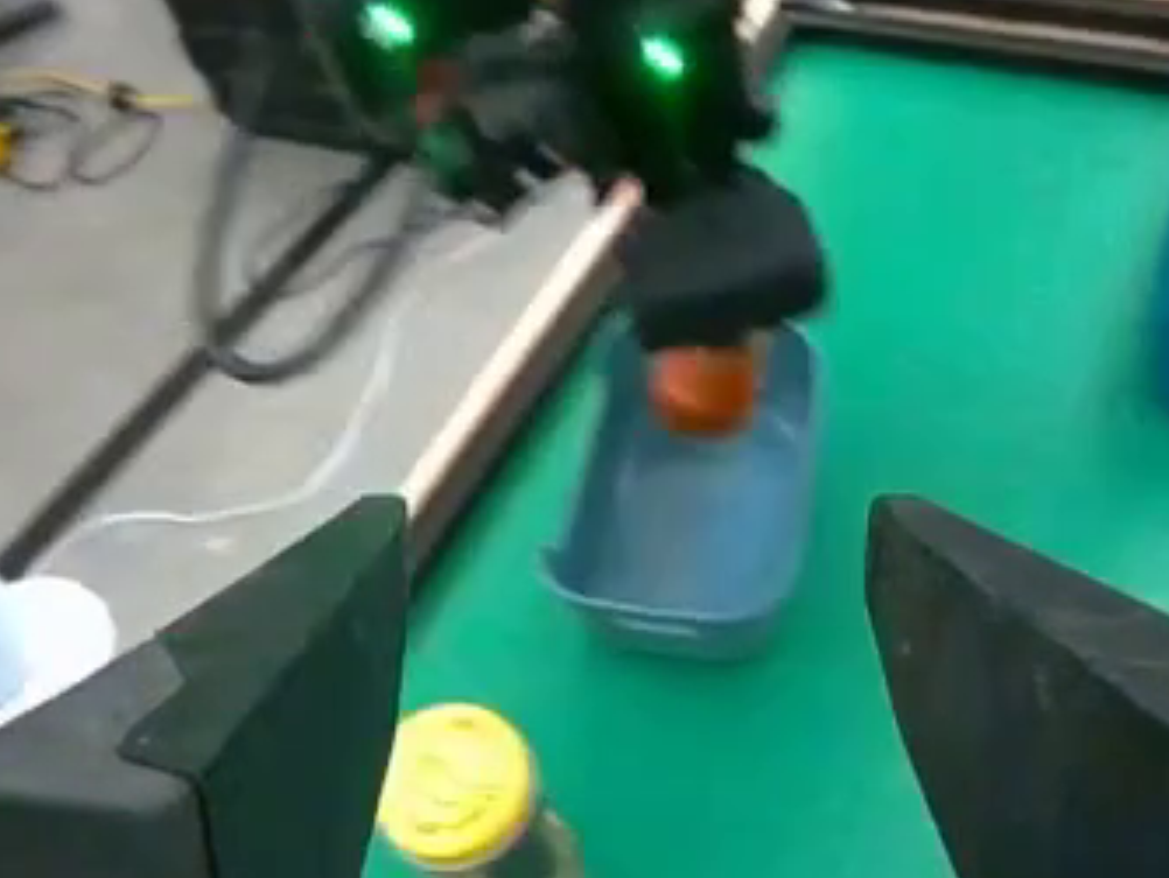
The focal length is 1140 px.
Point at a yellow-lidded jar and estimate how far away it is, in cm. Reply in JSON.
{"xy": [470, 823], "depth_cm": 34.5}
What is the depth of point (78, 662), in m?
1.542
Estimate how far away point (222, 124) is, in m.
2.399
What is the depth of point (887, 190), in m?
0.647
